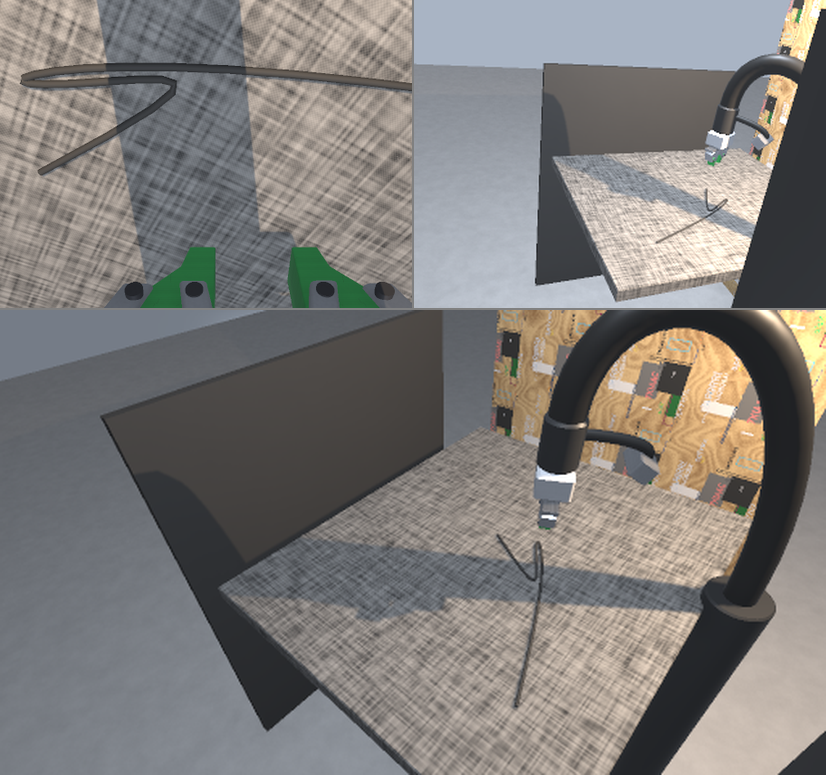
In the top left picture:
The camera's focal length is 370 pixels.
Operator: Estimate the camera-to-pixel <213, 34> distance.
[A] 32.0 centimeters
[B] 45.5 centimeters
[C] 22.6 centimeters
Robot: C
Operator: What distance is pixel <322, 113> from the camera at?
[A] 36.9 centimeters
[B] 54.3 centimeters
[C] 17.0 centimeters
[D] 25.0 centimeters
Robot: D
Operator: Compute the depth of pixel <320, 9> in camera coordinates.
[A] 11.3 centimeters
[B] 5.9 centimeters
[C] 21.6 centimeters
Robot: C
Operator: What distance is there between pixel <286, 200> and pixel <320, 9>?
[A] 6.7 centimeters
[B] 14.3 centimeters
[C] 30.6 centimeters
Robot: B
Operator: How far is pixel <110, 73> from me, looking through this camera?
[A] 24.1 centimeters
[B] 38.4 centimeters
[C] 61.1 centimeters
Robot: A
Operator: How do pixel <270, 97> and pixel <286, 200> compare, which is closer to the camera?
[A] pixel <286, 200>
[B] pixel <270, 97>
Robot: B
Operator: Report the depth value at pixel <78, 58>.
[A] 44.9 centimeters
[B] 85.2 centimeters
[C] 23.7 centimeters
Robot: C
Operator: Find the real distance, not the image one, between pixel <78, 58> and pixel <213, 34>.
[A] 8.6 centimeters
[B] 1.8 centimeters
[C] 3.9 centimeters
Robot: A
